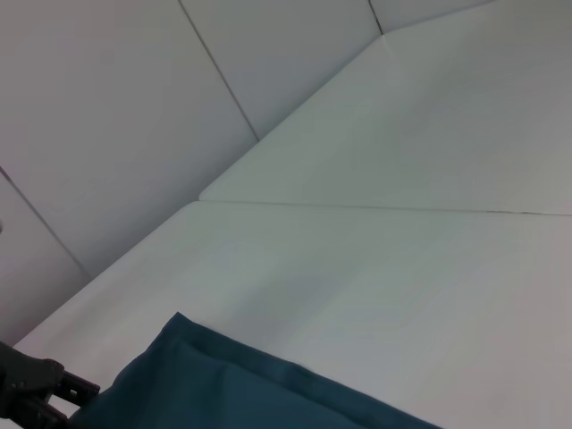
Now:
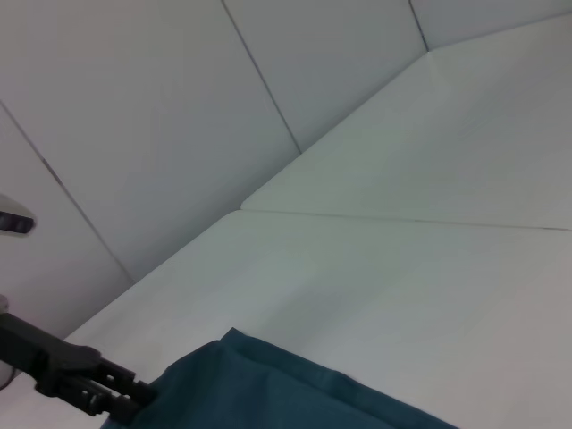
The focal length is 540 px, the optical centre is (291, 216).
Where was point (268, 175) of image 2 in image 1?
[226, 165]
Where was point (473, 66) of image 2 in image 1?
[425, 49]
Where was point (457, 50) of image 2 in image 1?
[410, 32]
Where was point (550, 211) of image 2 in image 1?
[496, 193]
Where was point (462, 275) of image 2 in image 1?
[413, 260]
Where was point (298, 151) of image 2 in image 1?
[256, 138]
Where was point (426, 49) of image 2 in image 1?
[381, 32]
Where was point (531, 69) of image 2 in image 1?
[481, 50]
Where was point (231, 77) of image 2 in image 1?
[182, 65]
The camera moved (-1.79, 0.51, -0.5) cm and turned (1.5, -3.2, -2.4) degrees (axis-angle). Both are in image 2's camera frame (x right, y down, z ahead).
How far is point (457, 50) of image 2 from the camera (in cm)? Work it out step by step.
Same point in image 1: (410, 32)
Lens distortion: small
Corrected for the turn = (410, 32) rotated by (-1.5, 3.2, 2.4) degrees = (448, 51)
Parallax in x = 448 - 457 = -9 px, too small to triangulate
Depth ≈ 108.9 cm
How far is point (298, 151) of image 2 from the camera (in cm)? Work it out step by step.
Same point in image 1: (256, 138)
Lens distortion: small
Corrected for the turn = (256, 138) rotated by (-1.5, 3.2, 2.4) degrees = (289, 152)
Parallax in x = 289 - 298 = -9 px, too small to triangulate
Depth ≈ 105.5 cm
